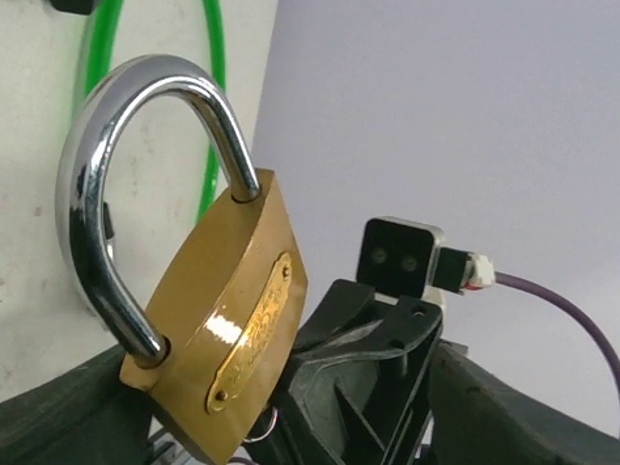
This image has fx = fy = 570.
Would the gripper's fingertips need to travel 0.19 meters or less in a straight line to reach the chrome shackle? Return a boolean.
True
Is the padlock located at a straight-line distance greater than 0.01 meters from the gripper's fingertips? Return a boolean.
True
